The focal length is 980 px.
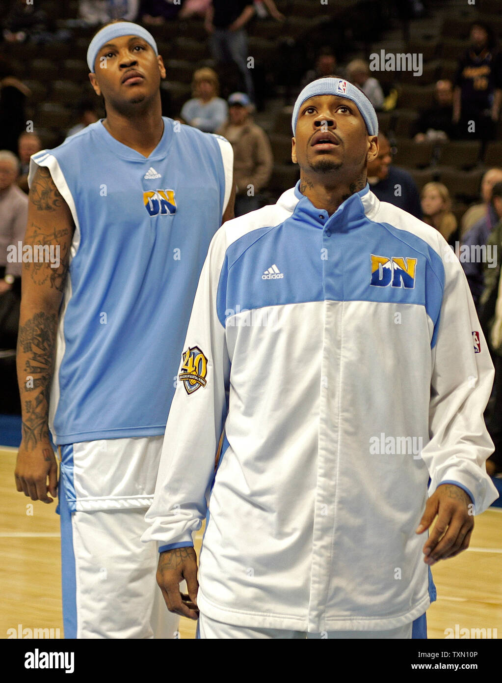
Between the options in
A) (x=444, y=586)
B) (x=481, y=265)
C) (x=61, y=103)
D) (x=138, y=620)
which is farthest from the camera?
(x=61, y=103)

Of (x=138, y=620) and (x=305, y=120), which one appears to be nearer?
(x=305, y=120)

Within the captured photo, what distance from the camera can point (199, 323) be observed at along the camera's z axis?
2.03m

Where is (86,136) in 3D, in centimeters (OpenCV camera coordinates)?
(-43, -53, 255)

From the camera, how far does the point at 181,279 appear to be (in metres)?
2.47

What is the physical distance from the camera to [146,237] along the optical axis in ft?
8.06

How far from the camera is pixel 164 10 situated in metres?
11.6

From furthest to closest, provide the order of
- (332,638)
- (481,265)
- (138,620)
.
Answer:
(481,265) > (138,620) > (332,638)

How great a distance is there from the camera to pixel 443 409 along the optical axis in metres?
1.99

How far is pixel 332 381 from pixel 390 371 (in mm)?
118

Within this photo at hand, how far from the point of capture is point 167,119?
267 cm

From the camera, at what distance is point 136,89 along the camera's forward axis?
2.51 m

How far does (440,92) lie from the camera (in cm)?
850

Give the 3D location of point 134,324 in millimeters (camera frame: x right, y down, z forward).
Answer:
(-294, -43, 2473)

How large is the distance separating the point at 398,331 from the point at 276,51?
9496mm

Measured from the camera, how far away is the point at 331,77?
81.0 inches

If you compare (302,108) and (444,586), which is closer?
(302,108)

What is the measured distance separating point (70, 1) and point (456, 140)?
6166 mm

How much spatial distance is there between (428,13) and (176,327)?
33.4ft

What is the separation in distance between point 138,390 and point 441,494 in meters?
0.89

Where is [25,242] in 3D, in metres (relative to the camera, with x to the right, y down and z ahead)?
(-0.57, -0.25, 2.48)

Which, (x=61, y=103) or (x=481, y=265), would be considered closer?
(x=481, y=265)

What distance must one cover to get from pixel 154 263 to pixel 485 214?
4.18m
